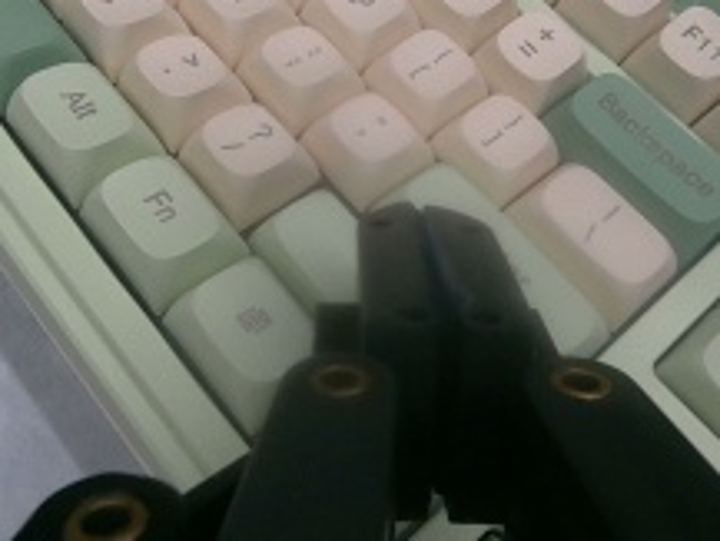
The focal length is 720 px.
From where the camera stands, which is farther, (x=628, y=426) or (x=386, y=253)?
(x=386, y=253)

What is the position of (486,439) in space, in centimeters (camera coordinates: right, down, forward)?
(1.4, 1.8, 7.8)

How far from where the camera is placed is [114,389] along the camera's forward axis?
4.15 inches

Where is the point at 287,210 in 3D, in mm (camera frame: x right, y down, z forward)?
(-11, -9, 113)

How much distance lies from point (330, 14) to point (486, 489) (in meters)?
0.093

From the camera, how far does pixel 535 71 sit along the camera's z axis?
13.2 centimetres

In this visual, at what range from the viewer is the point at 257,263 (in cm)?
10.9

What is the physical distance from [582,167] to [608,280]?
0.84 inches

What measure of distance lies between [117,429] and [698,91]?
11.9 cm

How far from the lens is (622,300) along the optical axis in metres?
0.117

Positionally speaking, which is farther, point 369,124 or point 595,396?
point 369,124

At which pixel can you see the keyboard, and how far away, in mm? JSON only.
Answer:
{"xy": [204, 34], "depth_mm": 131}

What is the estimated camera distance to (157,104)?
0.393 ft

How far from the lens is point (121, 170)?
11.1 cm

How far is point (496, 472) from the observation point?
0.079 meters

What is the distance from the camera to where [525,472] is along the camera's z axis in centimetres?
7.2

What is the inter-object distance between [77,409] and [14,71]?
5.8 centimetres

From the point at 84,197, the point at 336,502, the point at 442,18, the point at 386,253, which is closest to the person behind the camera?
the point at 336,502
